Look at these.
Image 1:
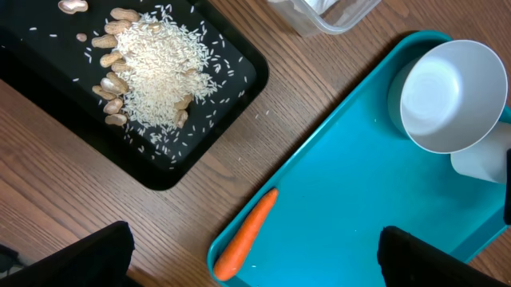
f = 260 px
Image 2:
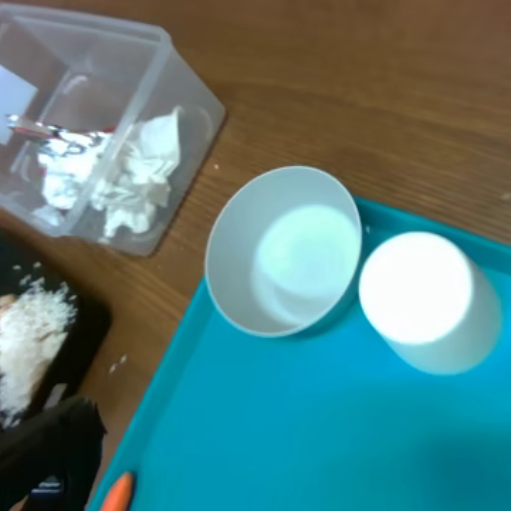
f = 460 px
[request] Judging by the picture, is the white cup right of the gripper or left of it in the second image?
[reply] right
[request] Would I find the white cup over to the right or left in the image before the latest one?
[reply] right
